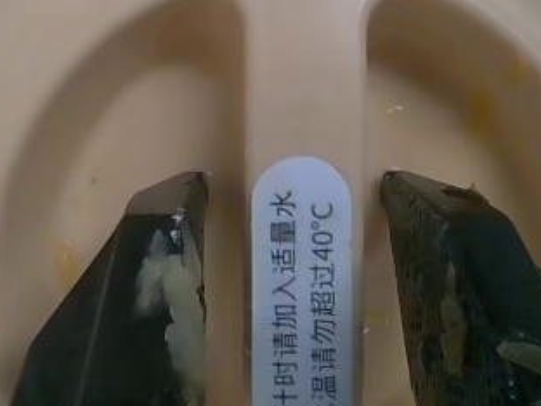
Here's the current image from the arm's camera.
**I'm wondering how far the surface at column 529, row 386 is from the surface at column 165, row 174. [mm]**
64

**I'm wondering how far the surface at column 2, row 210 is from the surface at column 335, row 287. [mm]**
49

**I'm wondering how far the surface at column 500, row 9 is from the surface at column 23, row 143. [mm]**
73

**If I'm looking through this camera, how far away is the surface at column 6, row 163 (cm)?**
9.8

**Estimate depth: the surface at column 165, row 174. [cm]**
11.0

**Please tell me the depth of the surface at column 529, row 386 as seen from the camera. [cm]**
6.5

